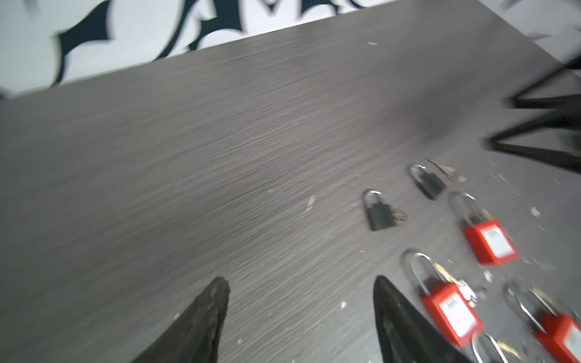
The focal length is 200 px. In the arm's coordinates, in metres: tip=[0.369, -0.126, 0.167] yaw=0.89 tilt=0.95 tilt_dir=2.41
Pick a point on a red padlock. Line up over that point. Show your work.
Red padlock: pixel (457, 320)
Going straight down, the gripper lands at: (287, 289)
Error right in the image ≈ 0.181 m
Error up in the image ≈ -0.030 m
Image right, in the arm's axes = (cos(yaw), sin(yaw)) = (cos(0.89), sin(0.89)) = (0.629, 0.777)
Image up, in the arm's axes = (-sin(yaw), cos(yaw)) = (-0.777, 0.629)
Move = error right · image right + error up · image up = 0.181 · (0.629, 0.777) + (-0.030) · (-0.777, 0.629) = (0.137, 0.122) m
New position = tip + move = (0.369, -0.126) + (0.137, 0.122) = (0.506, -0.004) m
Length of the move = √(0.137² + 0.122²) = 0.183 m
Lined up to begin with (within 0.02 m)? 0.183 ≥ 0.02, so no
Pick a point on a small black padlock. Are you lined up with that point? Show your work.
Small black padlock: pixel (384, 217)
Going straight down, the gripper lands at: (287, 289)
Error right in the image ≈ 0.128 m
Error up in the image ≈ 0.078 m
Image right, in the arm's axes = (cos(yaw), sin(yaw)) = (cos(0.89), sin(0.89)) = (0.629, 0.777)
Image up, in the arm's axes = (-sin(yaw), cos(yaw)) = (-0.777, 0.629)
Move = error right · image right + error up · image up = 0.128 · (0.629, 0.777) + 0.078 · (-0.777, 0.629) = (0.020, 0.149) m
New position = tip + move = (0.369, -0.126) + (0.020, 0.149) = (0.389, 0.023) m
Length of the move = √(0.020² + 0.149²) = 0.150 m
Lined up (within 0.02 m)? 0.150 ≥ 0.02, so no
